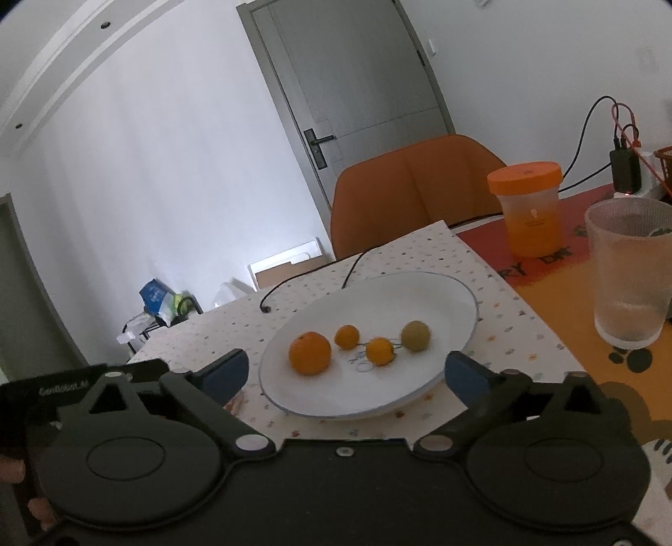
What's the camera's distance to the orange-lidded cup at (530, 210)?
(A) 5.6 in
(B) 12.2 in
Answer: B
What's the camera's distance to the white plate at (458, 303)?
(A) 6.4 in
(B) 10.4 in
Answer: B
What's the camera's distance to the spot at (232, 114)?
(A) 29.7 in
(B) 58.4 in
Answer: B
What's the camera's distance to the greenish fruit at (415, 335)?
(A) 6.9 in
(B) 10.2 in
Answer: B
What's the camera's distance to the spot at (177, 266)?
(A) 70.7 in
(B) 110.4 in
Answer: A
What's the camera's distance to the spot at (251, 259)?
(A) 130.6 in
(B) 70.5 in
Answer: B
